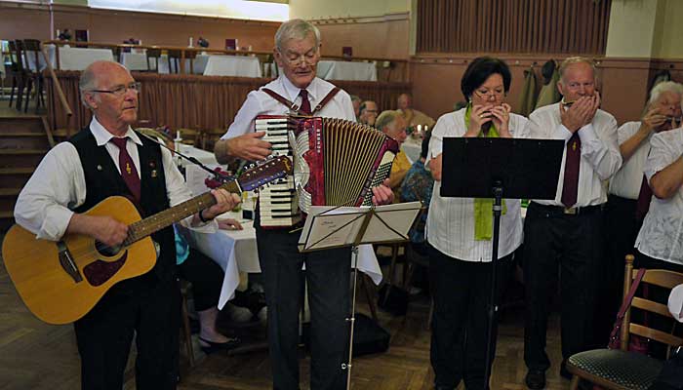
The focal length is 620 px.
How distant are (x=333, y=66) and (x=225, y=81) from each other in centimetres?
205

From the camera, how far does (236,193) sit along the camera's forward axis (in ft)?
7.80

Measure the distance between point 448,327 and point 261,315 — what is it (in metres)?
1.77

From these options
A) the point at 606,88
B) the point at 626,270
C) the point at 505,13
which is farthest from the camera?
the point at 505,13

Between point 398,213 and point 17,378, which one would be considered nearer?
point 398,213

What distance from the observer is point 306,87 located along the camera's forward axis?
253 cm

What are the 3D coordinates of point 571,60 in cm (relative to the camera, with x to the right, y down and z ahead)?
(113, -66, 307)

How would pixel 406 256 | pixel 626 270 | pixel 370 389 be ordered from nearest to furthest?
pixel 626 270, pixel 370 389, pixel 406 256

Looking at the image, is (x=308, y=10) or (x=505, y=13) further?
(x=308, y=10)

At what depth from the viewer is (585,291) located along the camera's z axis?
315 centimetres

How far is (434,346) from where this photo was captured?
3115mm

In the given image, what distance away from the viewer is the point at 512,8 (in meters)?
10.3

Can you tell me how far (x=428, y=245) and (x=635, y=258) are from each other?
1.10 meters

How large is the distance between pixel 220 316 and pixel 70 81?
235 inches

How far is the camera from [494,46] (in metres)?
10.6

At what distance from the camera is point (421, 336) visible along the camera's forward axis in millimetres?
4074

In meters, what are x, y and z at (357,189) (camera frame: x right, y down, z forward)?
(0.06, -0.02, 2.38)

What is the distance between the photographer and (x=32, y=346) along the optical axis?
385 cm

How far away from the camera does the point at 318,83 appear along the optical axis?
2.59 metres

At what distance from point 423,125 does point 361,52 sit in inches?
174

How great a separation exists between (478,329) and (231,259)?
1345 mm

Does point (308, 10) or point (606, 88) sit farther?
point (308, 10)

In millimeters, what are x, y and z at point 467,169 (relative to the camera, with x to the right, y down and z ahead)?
(511, -105, 2527)
